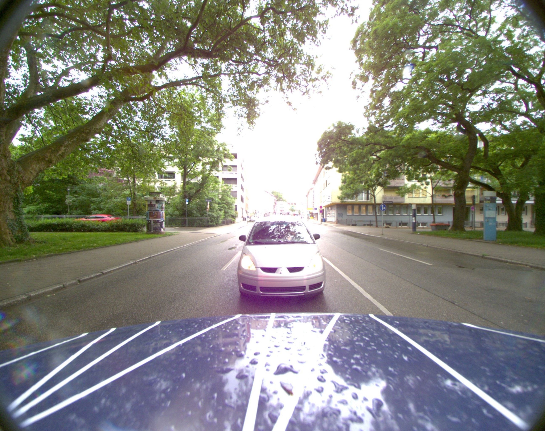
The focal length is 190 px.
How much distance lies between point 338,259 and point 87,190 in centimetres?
3256

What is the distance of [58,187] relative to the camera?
26465mm

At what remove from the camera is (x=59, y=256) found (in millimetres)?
7005

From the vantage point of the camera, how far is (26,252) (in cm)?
691

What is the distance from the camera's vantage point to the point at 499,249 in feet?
29.6

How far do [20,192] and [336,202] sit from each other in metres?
33.5

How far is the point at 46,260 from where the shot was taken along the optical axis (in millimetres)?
6526

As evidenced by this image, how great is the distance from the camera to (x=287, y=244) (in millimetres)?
4348

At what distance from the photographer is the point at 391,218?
34.8 meters

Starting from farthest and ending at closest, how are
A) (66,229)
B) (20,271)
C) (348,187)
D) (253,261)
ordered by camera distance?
(348,187) → (66,229) → (20,271) → (253,261)

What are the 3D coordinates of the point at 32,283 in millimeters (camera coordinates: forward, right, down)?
(4652, -5870, 1605)

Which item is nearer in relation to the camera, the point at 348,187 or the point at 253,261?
the point at 253,261

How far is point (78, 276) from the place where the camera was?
5.34 metres

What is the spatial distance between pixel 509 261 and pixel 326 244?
685 centimetres

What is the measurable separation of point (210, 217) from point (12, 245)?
58.0 feet

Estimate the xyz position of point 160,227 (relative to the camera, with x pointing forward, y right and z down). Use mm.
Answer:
(14147, -8351, 736)

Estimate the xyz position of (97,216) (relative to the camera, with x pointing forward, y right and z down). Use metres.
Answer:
(21.03, -19.38, -0.09)

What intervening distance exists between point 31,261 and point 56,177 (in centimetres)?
1452

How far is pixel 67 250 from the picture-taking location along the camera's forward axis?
7.68 metres

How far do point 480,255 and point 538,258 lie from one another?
1.65 m

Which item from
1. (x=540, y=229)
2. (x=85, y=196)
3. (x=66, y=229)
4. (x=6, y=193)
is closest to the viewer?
(x=6, y=193)

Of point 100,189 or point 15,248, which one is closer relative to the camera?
point 15,248

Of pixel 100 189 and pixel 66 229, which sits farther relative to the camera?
pixel 100 189
